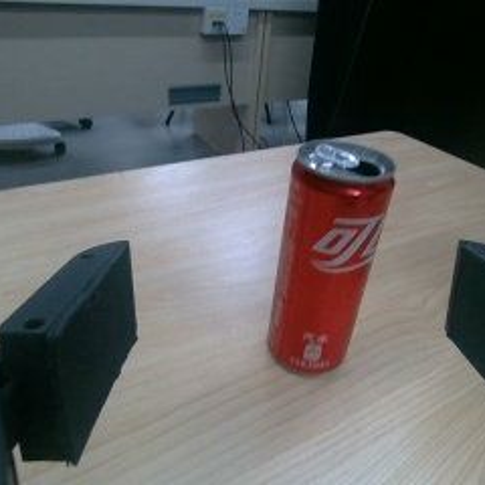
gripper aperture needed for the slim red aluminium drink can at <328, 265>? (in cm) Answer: 5 centimetres
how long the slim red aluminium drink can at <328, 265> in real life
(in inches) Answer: 6 inches
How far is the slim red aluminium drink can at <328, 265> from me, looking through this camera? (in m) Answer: 0.24 metres
